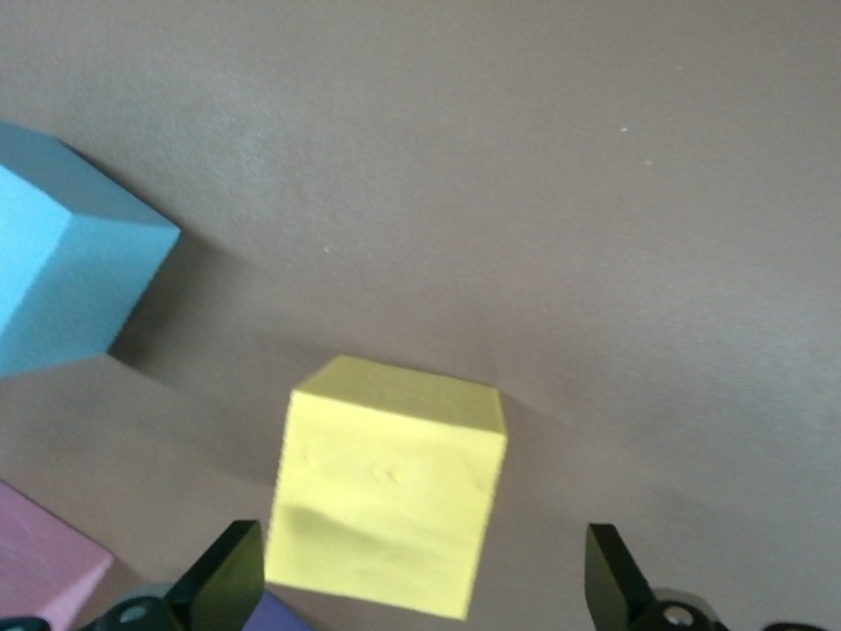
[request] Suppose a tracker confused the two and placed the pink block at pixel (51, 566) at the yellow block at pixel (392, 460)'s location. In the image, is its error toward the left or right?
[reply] right
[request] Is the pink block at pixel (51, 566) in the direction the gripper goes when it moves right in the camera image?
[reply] no
